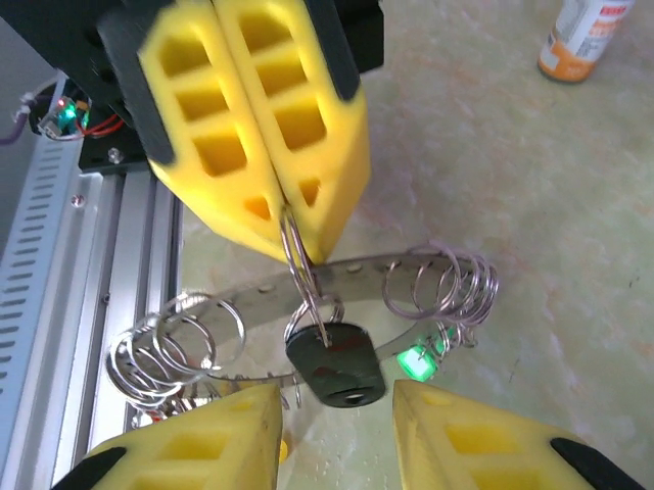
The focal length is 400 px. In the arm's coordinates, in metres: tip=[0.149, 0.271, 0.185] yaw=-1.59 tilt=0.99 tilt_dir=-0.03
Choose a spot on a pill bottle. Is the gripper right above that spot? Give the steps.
Pill bottle: at (587, 25)
Where the gripper would land: (337, 457)
Offset right in the picture ≈ 0.230 m
Offset up in the picture ≈ 0.328 m
Picture right, in the arm's axes = (cos(yaw), sin(yaw)) = (cos(-1.59), sin(-1.59)) = (-0.019, -1.000)
Picture up, in the arm's axes = (-sin(yaw), cos(yaw)) = (1.000, -0.019)
Move = offset right · picture right + offset up · picture up = 0.230 · (-0.019, -1.000) + 0.328 · (1.000, -0.019) = (0.324, -0.236) m
Goal = tip + move = (0.149, 0.271) + (0.324, -0.236) = (0.473, 0.035) m
Distance to move = √(0.324² + (-0.236)²) = 0.401 m
Lined up (within 0.02 m)? 0.401 ≥ 0.02, so no
